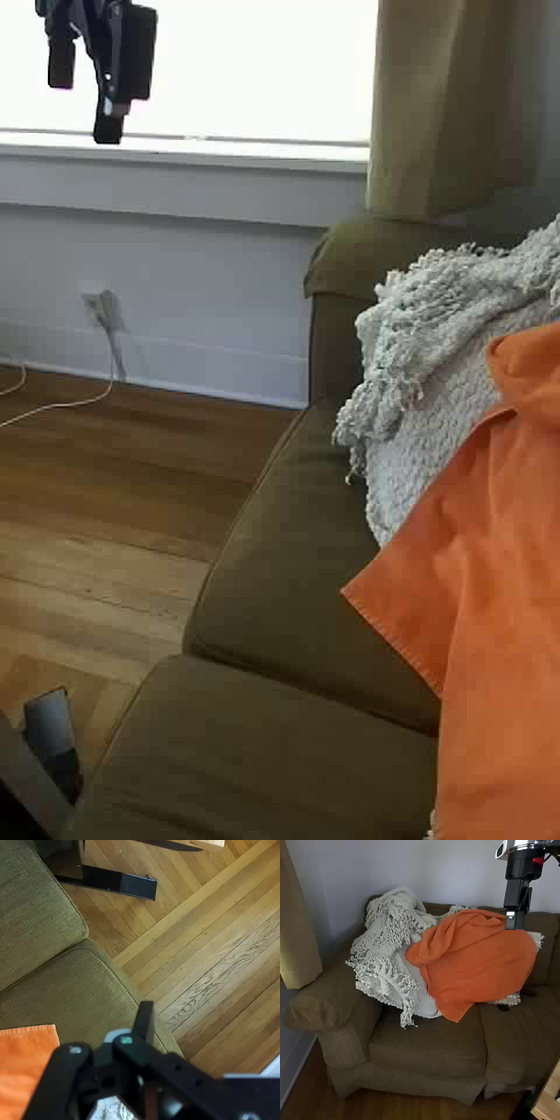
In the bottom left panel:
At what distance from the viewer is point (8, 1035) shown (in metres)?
0.707

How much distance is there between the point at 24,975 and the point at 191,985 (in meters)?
0.940

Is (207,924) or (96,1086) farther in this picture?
(207,924)

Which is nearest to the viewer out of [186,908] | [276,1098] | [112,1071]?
[276,1098]

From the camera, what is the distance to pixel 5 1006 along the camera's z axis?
70.6cm

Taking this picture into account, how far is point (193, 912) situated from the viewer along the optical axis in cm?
143.6

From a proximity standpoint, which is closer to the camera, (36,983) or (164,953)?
(36,983)

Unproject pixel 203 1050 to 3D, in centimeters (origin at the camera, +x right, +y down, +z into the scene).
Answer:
(34.9, 38.6, 152.7)

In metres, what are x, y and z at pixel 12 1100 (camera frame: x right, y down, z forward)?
(-0.272, 0.260, 0.657)

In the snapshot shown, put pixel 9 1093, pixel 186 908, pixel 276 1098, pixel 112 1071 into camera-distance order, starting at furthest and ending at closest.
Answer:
1. pixel 186 908
2. pixel 9 1093
3. pixel 112 1071
4. pixel 276 1098

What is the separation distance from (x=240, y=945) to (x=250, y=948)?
65 mm

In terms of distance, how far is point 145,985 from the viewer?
143.8 cm

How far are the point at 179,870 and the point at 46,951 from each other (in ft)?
3.089

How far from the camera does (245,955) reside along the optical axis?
4.942 feet

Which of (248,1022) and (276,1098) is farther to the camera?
(248,1022)

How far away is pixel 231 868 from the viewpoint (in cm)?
144.6

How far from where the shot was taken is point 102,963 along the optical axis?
29.04 inches

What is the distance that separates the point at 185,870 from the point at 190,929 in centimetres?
29.4

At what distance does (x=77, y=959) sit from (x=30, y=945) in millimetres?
108

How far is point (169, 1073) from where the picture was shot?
88 millimetres

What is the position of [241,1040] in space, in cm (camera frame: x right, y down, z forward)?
(57.1, 34.0, 155.4)

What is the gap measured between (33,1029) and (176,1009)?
2.897ft

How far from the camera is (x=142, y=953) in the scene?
4.653 ft
